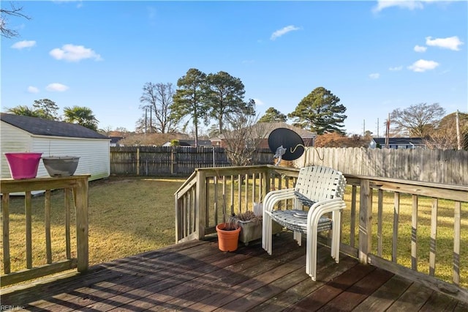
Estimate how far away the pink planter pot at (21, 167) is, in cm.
179.1
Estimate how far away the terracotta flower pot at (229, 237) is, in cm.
255.5
